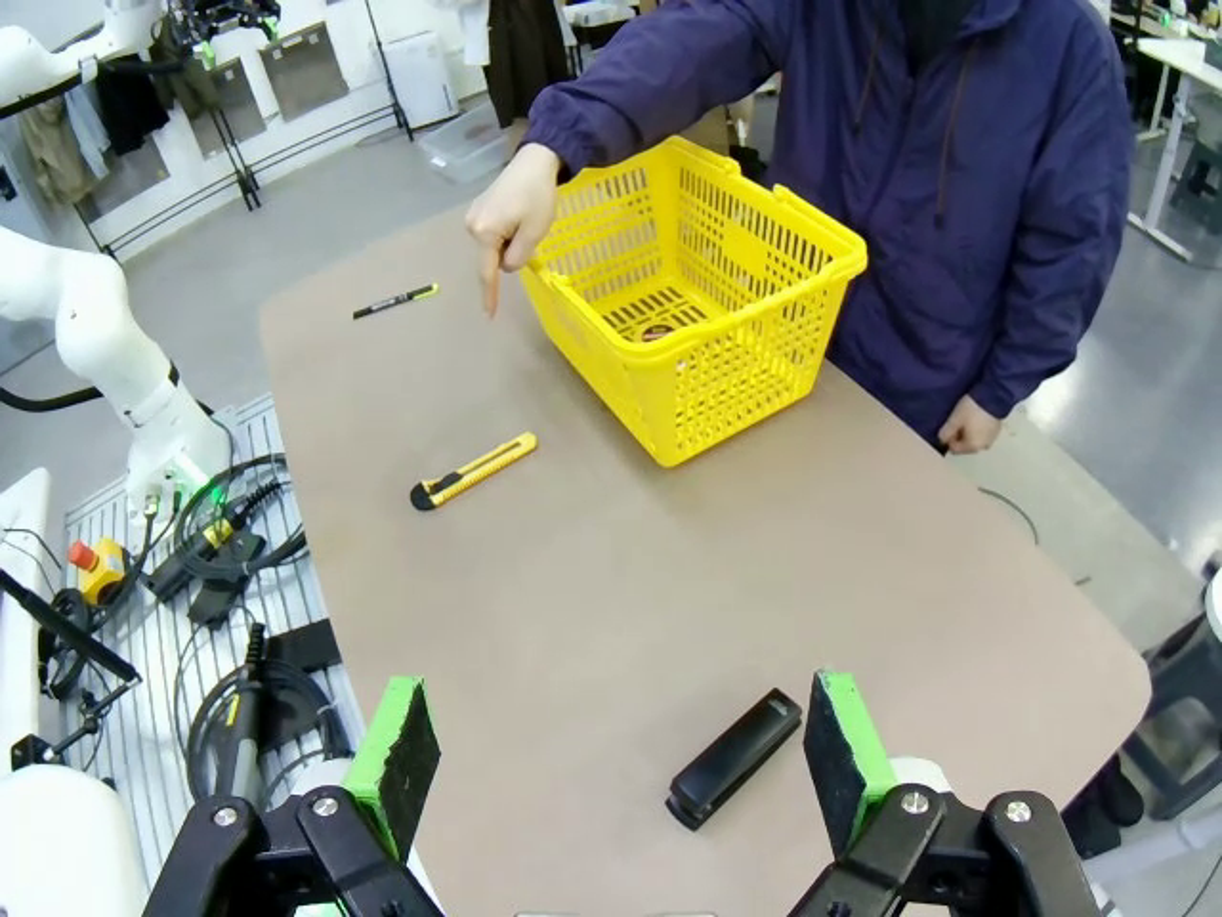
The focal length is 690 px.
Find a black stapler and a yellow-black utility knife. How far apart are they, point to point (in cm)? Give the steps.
Black stapler: at (736, 759), depth ≈ 45.4 cm
Yellow-black utility knife: at (472, 472), depth ≈ 70.5 cm
Difference in the image plane ≈ 30.6 cm
Depth difference = 70.5 - 45.4 = 25.1 cm
Straight-line distance = √(difference in the image plane² + depth difference²) = √(30.6² + 25.1²) = 39.6 cm
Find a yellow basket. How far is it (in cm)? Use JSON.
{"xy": [692, 295], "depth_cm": 84.3}
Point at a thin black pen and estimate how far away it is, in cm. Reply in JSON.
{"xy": [396, 298], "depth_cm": 96.1}
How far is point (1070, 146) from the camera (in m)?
0.465
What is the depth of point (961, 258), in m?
0.598
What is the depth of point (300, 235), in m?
3.077
